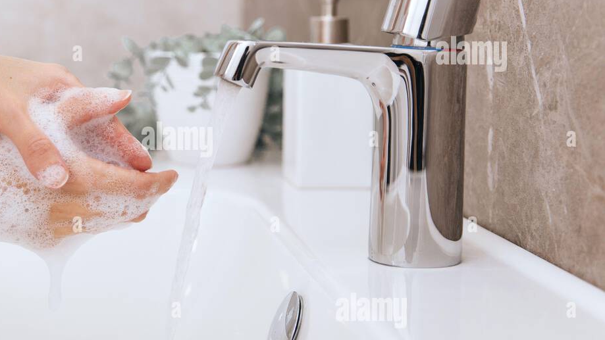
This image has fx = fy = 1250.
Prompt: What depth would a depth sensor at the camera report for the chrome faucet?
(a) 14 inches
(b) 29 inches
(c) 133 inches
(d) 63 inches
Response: b

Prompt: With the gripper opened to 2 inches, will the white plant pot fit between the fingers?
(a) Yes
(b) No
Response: b

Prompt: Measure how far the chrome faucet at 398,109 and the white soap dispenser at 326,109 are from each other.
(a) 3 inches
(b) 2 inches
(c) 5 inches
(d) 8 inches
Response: d

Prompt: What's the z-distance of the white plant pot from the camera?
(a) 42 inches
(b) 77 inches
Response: a

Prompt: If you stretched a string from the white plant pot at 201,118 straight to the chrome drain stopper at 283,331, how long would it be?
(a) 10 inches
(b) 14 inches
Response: b

